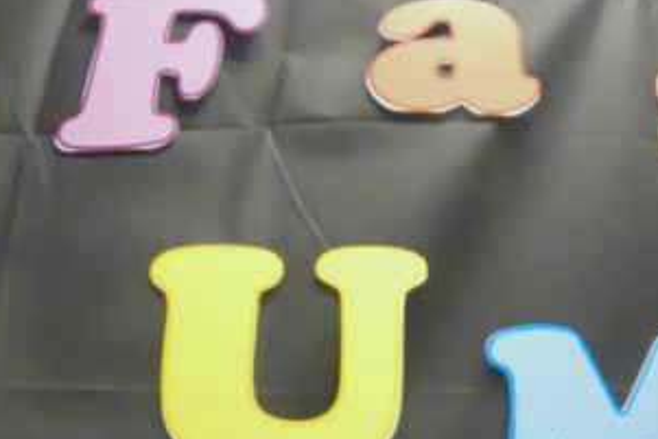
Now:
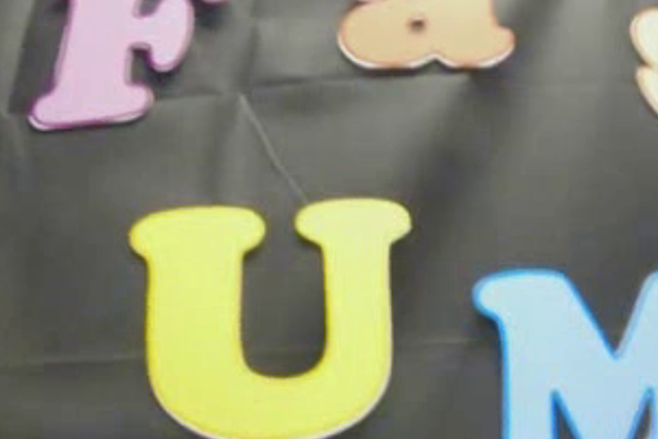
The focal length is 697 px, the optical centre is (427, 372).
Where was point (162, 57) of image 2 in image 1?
[190, 86]
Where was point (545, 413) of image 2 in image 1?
out of view
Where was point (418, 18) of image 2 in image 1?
[447, 62]
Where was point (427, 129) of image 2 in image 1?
[450, 177]
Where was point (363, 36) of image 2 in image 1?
[391, 78]
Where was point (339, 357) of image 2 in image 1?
[350, 401]
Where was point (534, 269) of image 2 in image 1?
[546, 324]
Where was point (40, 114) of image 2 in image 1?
[65, 137]
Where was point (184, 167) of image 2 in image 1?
[207, 199]
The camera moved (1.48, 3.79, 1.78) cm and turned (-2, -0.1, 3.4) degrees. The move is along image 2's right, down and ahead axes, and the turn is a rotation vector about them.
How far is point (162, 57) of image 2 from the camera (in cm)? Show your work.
Match in image 1: (190, 86)
Lens distortion: too large to triangulate
Depth by eye ≈ 89.1 cm
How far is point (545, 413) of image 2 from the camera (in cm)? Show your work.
Match in image 1: out of view, so can't triangulate
Depth by eye ≈ 89.4 cm
